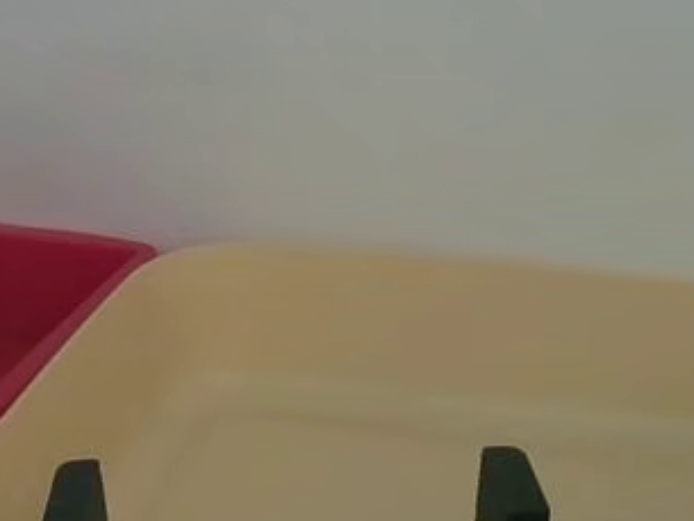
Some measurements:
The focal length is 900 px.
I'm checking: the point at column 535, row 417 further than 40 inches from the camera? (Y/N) N
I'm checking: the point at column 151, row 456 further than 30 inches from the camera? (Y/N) N
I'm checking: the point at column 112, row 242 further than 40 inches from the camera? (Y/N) N
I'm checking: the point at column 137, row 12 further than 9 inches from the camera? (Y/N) Y
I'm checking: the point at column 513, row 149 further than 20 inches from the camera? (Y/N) N
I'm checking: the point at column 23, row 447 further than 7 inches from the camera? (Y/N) Y
